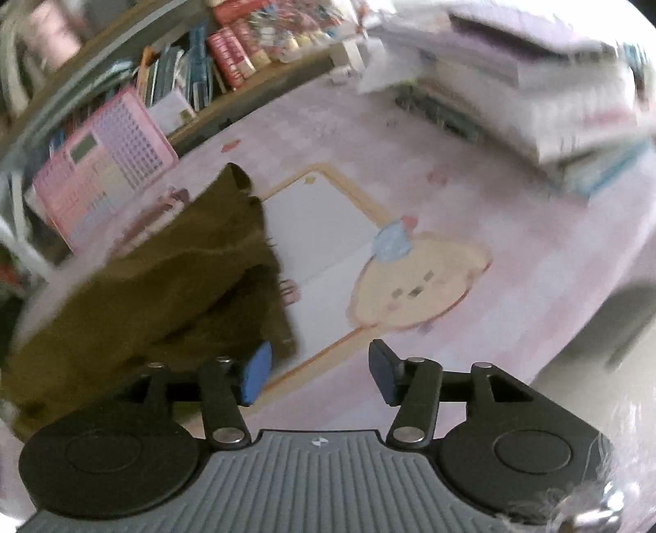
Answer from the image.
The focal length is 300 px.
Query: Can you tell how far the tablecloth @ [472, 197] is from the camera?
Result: 9.1 inches
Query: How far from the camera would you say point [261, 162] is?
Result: 16.0 inches
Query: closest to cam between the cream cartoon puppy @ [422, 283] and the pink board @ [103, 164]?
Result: the cream cartoon puppy
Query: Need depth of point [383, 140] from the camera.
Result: 13.0 inches
